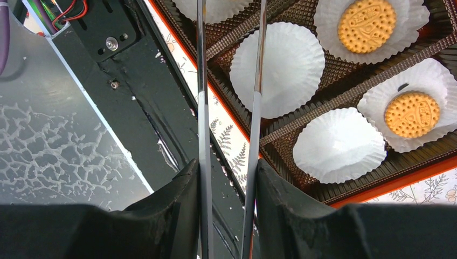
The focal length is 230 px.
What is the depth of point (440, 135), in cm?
23.8
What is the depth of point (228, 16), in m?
0.232
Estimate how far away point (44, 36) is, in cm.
28.7
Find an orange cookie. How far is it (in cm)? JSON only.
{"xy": [368, 17], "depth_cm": 21.4}
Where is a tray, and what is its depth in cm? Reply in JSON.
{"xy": [348, 79], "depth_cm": 23.0}
